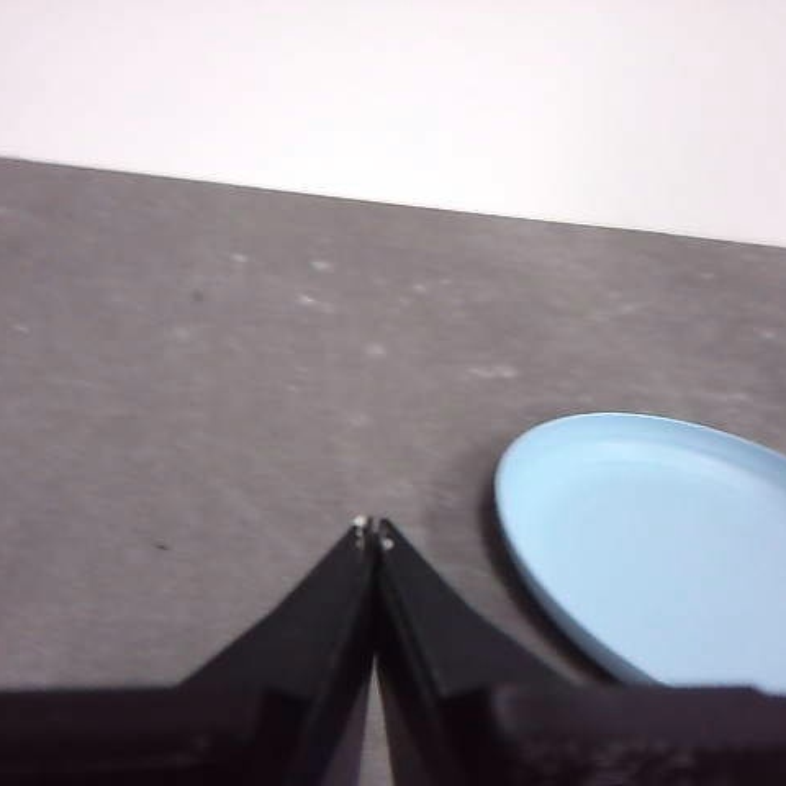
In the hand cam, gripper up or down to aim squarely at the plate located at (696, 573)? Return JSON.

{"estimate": "down"}

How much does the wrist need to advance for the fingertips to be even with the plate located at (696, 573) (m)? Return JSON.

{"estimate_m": 0.173}

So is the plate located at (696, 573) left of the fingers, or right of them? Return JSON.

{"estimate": "right"}

